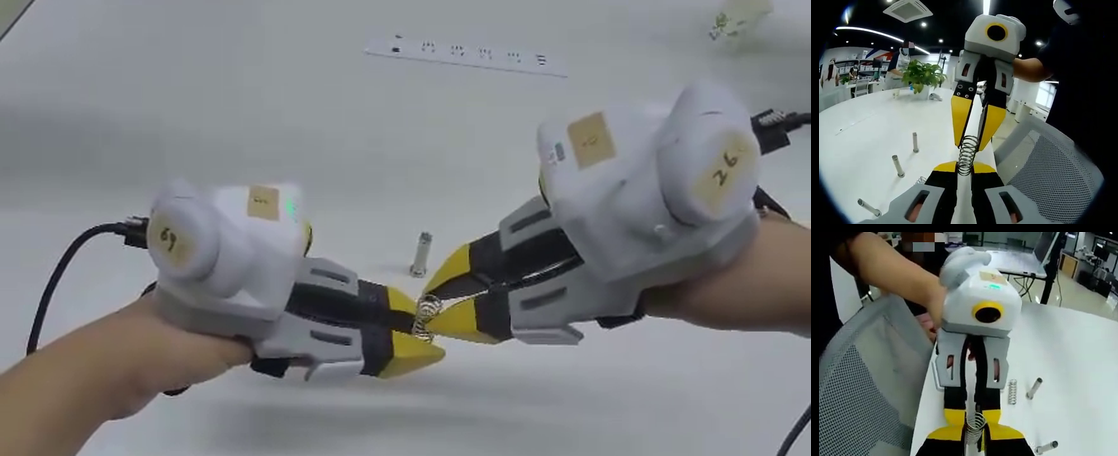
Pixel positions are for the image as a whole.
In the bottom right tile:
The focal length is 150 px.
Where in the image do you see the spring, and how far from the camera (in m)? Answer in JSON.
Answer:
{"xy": [976, 423], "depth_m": 0.112}

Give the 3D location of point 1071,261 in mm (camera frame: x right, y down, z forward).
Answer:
(3286, -2770, 3630)

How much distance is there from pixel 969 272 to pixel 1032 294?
8.959 feet

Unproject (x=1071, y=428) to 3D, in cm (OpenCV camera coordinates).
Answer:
(20.3, 16.0, 21.7)

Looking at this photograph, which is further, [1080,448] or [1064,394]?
[1064,394]

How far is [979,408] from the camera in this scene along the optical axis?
14.8cm

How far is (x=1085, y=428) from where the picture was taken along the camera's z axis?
21.2cm

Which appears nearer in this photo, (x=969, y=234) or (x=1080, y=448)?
(x=1080, y=448)

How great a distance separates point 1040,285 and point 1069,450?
131.40 inches

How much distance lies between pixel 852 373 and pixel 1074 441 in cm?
41.0

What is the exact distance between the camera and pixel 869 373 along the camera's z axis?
8.53 inches

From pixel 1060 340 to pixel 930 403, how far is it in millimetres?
402

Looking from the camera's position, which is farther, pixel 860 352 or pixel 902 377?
pixel 902 377

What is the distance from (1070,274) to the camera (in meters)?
3.877

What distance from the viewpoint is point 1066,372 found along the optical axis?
1.063 feet

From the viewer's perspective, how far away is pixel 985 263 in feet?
0.442

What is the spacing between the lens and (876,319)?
241mm

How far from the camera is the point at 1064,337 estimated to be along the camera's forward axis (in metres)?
0.425
